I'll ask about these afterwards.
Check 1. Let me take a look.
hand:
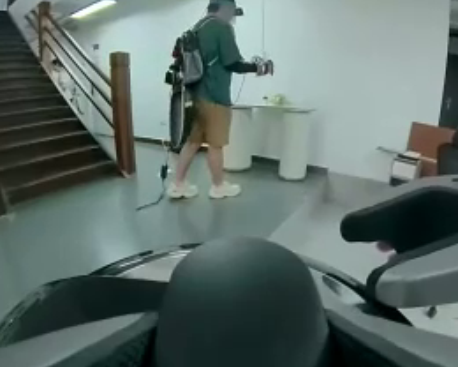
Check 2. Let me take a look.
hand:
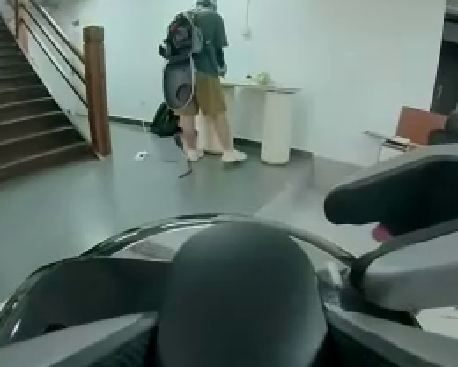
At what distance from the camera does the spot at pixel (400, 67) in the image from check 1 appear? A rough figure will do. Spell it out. two hundred twenty-two centimetres
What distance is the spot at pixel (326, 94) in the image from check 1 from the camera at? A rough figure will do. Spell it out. two hundred sixty-nine centimetres
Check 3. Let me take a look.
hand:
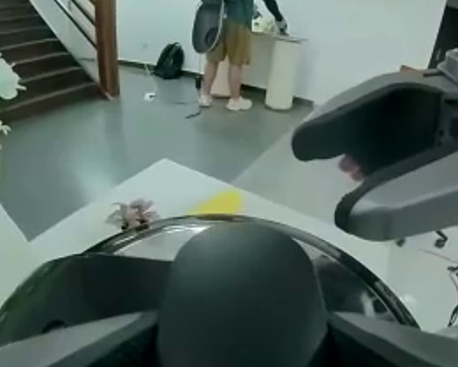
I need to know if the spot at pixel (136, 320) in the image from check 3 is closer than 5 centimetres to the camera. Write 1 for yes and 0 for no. 0
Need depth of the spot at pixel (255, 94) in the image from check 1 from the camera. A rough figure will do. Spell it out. three hundred twelve centimetres
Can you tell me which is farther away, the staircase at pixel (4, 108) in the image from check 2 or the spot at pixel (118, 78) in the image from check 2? the spot at pixel (118, 78) in the image from check 2
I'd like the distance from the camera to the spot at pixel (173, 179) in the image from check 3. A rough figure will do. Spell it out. sixty-five centimetres
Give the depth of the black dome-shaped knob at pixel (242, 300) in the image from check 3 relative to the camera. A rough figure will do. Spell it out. nine centimetres
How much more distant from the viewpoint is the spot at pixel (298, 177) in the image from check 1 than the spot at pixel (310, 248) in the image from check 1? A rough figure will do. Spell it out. seventy-seven centimetres
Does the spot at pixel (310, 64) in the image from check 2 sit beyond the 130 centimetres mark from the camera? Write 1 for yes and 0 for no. 1
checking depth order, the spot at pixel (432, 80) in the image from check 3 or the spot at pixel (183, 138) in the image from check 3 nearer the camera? the spot at pixel (432, 80) in the image from check 3
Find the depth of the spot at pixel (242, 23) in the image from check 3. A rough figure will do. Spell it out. two hundred fifteen centimetres
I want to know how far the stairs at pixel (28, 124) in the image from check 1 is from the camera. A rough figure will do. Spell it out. two hundred fifty-one centimetres
